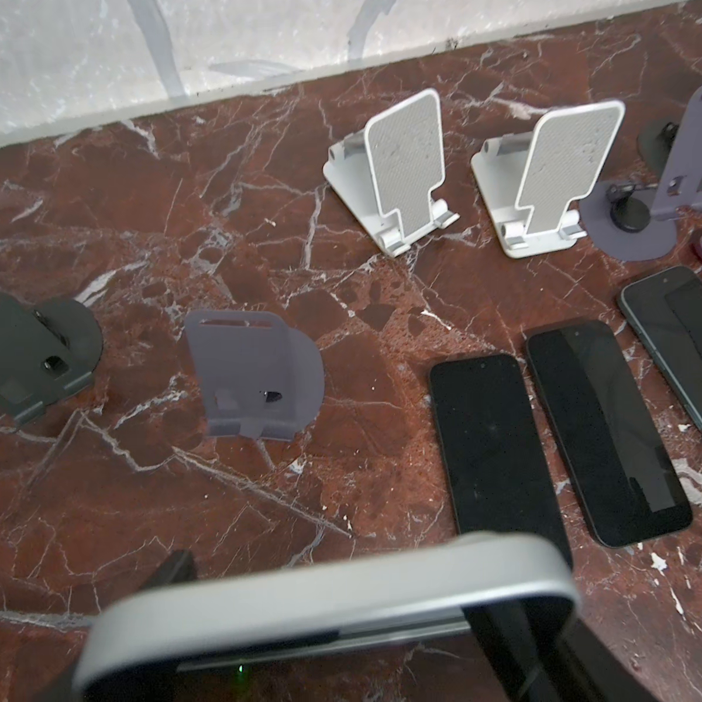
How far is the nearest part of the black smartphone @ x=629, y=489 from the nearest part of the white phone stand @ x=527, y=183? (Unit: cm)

Around 6.3 centimetres

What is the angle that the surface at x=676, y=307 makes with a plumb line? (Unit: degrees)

Around 86 deg

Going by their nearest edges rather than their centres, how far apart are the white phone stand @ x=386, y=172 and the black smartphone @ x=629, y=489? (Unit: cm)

Around 11.2 centimetres

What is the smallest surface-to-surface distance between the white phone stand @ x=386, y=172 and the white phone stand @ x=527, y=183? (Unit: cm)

Around 3.3 centimetres

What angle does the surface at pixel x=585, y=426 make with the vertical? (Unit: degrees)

Around 88 deg

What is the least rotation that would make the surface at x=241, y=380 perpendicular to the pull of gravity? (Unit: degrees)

Around 60 deg

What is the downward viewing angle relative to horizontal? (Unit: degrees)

Around 69 deg

